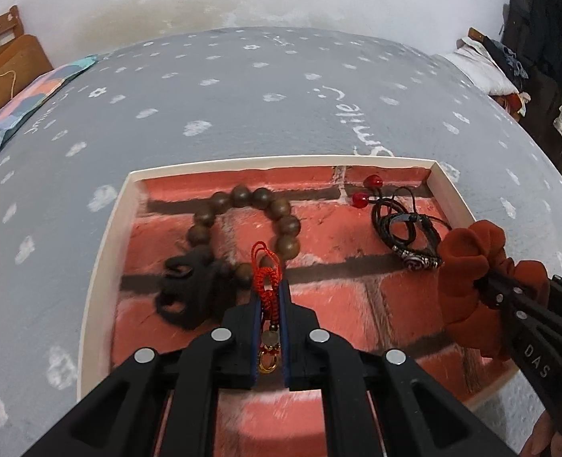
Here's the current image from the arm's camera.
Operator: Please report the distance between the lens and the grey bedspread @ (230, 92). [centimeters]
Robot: The grey bedspread @ (230, 92) appears at a camera distance of 38.7cm.
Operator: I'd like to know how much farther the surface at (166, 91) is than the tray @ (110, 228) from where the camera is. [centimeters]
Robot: The camera's distance to the surface at (166, 91) is greater than its distance to the tray @ (110, 228) by 23.7cm.
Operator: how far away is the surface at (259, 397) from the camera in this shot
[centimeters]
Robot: The surface at (259, 397) lies at roughly 13.2cm from the camera.
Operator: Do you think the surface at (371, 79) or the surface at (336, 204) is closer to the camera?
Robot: Checking the surface at (371, 79) against the surface at (336, 204), the one with less depth is the surface at (336, 204).
